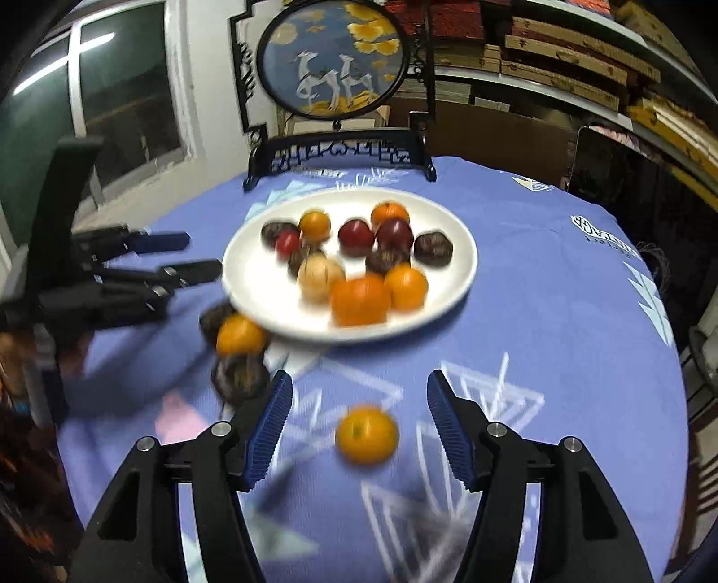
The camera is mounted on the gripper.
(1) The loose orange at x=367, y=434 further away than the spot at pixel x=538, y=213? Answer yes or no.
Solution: No.
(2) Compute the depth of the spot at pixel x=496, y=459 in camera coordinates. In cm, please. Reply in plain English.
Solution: The image puts the spot at pixel x=496, y=459 at a depth of 6.2 cm.
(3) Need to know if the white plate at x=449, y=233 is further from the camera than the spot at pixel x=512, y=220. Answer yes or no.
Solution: No.
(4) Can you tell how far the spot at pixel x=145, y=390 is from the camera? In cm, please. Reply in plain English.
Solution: Along the camera's viewing axis, the spot at pixel x=145, y=390 is 17.9 cm out.
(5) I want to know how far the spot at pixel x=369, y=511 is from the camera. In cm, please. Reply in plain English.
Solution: In this image, the depth of the spot at pixel x=369, y=511 is roughly 12.5 cm.
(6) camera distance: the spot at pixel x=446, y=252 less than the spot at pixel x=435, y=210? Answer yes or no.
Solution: Yes.
